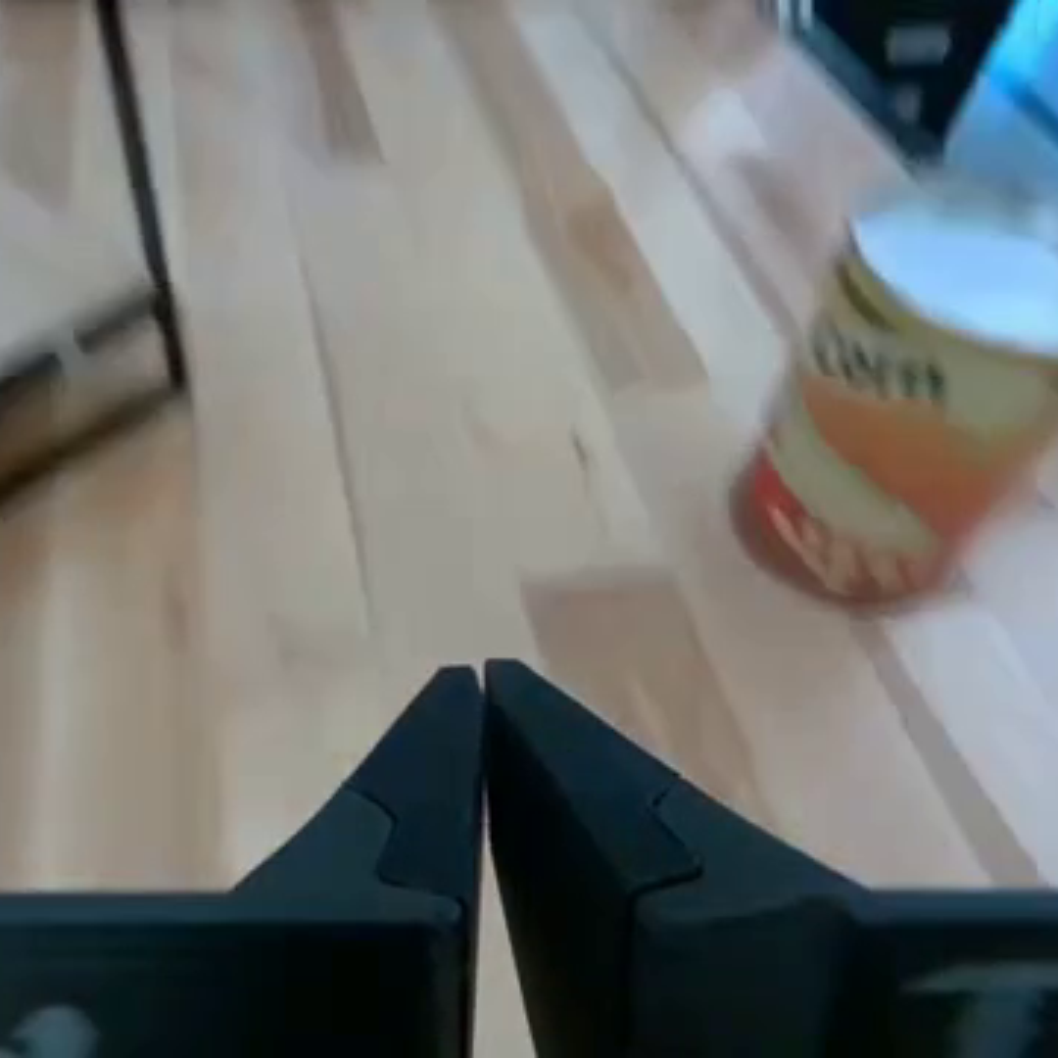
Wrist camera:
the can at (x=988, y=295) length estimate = 113 mm
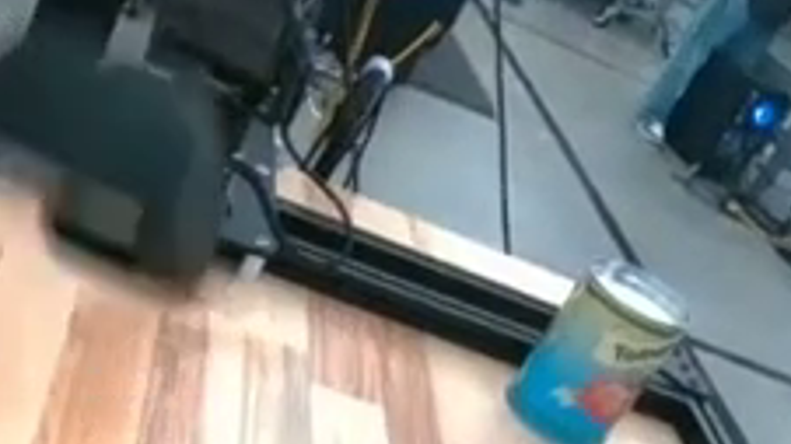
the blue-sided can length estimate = 110 mm
